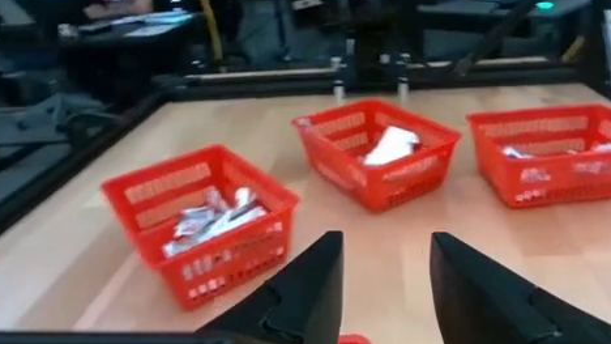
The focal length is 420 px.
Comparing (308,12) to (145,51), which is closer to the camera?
(308,12)

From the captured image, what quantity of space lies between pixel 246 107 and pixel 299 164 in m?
0.240

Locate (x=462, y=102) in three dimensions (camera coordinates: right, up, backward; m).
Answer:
(0.240, 0.105, -0.627)

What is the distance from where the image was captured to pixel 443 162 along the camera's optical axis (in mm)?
401

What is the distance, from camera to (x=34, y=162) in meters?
2.667

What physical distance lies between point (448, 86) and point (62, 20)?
202.7 cm

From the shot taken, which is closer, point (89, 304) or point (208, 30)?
point (89, 304)

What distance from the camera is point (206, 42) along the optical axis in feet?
7.830

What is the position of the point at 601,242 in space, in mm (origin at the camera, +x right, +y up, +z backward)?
(241, -57, -321)

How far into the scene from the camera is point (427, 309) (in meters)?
0.291

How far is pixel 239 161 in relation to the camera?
1.282 ft

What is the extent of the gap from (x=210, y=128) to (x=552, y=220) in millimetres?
469

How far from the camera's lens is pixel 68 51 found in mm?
1973

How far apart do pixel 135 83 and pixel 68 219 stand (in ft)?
7.027

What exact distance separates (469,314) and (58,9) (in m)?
2.440

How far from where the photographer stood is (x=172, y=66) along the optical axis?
7.215 ft

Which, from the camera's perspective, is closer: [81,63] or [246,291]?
[246,291]

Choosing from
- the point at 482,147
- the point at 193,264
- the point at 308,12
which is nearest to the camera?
the point at 193,264

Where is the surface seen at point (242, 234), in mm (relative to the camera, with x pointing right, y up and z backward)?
(-44, -45, -305)

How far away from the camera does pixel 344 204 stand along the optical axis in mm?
416

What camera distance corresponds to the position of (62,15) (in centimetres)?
207.4

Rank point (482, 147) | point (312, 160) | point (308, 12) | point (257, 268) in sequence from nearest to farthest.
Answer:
point (257, 268) < point (482, 147) < point (312, 160) < point (308, 12)

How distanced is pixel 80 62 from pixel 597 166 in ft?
8.587
